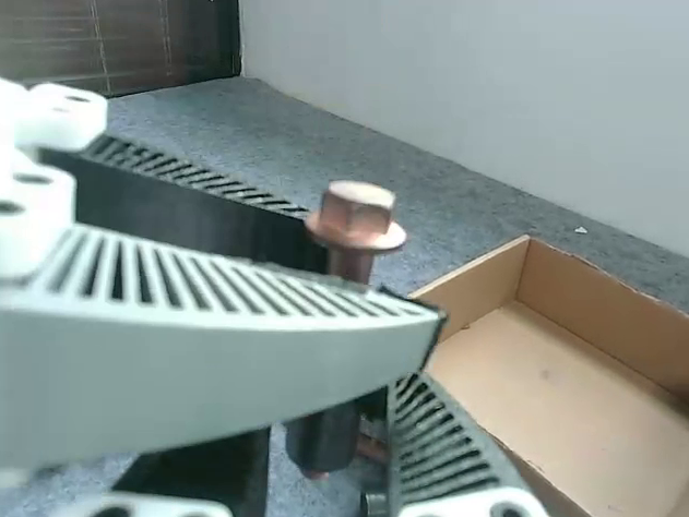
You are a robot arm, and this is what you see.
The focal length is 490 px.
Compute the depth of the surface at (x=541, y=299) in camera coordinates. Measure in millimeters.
337 millimeters

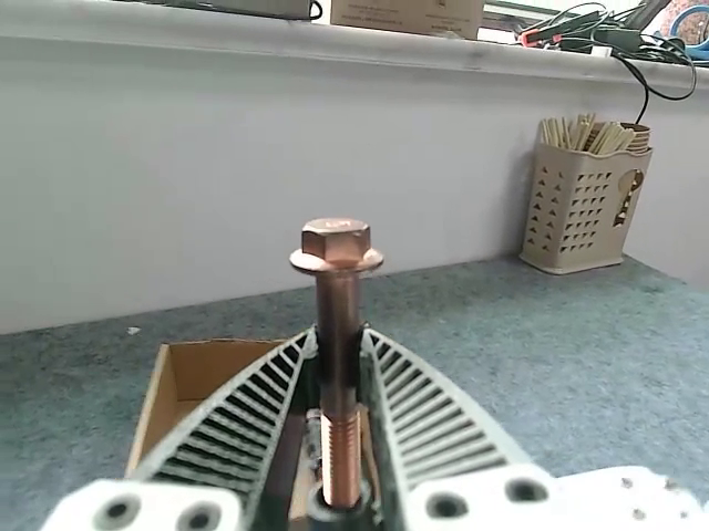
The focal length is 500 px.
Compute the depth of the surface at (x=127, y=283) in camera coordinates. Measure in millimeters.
471 millimeters

